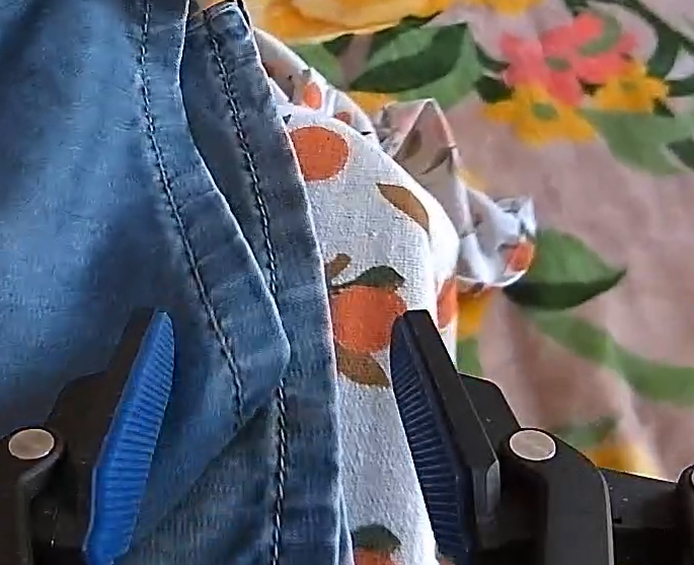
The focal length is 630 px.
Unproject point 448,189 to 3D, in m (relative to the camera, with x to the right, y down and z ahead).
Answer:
(0.077, -0.069, 0.471)

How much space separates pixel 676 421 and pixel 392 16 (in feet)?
1.59

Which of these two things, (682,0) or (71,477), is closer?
(71,477)

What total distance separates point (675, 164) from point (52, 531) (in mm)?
592

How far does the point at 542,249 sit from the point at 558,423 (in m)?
0.14

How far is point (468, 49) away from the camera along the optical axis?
0.61m

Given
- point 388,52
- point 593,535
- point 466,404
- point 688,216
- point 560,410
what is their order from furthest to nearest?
point 388,52 → point 688,216 → point 560,410 → point 466,404 → point 593,535

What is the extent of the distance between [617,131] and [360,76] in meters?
0.26

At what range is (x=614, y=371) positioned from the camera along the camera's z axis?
0.43 m

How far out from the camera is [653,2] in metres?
0.66

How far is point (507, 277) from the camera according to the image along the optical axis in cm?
47.0

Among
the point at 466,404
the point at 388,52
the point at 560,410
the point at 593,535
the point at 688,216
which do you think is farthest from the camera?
the point at 388,52

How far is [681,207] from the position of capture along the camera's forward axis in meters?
0.51

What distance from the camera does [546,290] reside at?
46.8 cm

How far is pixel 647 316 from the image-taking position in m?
0.45

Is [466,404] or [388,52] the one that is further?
[388,52]

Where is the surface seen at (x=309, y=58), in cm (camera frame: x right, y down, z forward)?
(-3.6, -22.1, 60.0)

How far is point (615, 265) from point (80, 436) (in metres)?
0.47

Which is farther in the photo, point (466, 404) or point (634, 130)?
point (634, 130)

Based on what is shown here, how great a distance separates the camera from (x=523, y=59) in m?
0.60

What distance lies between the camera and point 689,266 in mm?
476

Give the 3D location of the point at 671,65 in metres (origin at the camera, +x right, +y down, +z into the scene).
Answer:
(0.365, -0.221, 0.603)

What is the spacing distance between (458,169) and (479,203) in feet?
0.11
